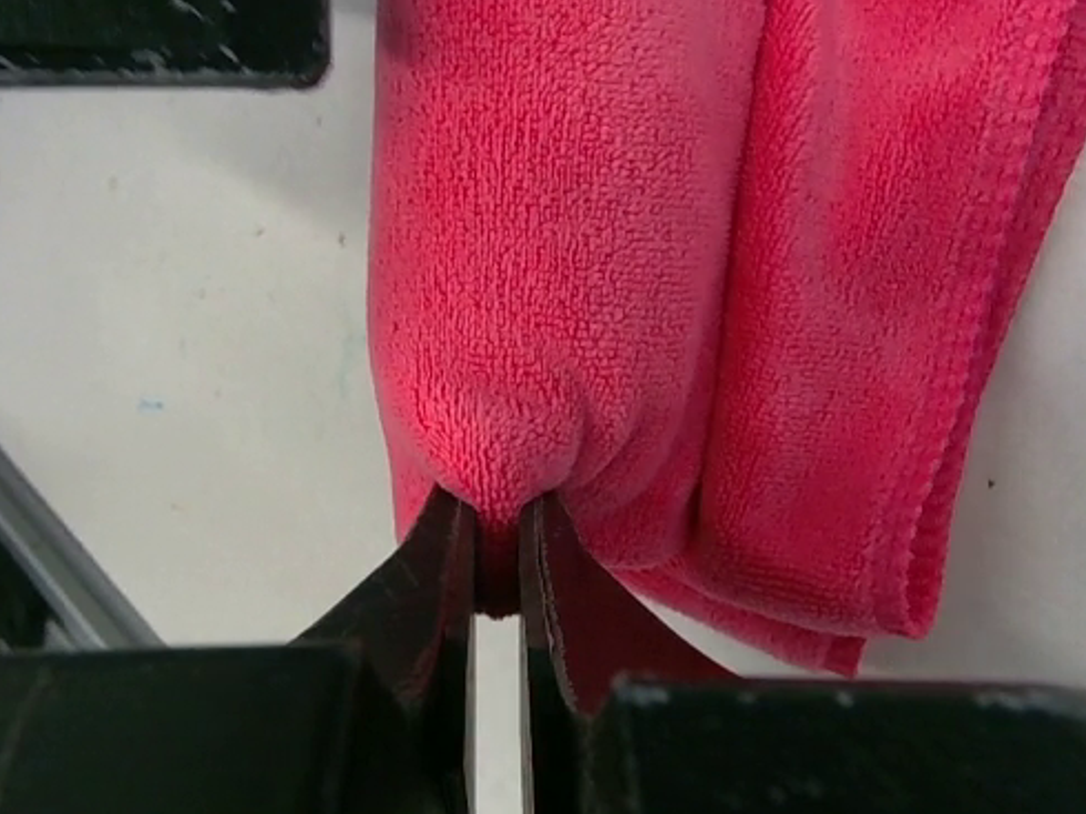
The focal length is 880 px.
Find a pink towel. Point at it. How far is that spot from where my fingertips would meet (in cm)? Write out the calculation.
Where the fingertips would meet: pixel (499, 500), depth ≈ 14.9 cm
Pink towel: pixel (734, 116), depth ≈ 13.5 cm
Forward = object depth − fingertip depth = 13.5 − 14.9 = -1.4 cm
Right of the fingertips ≈ 3.7 cm
Down from the fingertips ≈ -6.1 cm
Distance = √(forward² + right² + down²) = √((-1.4)² + 3.7² + (-6.1)²) = 7.3 cm
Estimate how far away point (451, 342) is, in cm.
12.6
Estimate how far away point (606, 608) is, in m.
0.089
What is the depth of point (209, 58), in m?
0.100
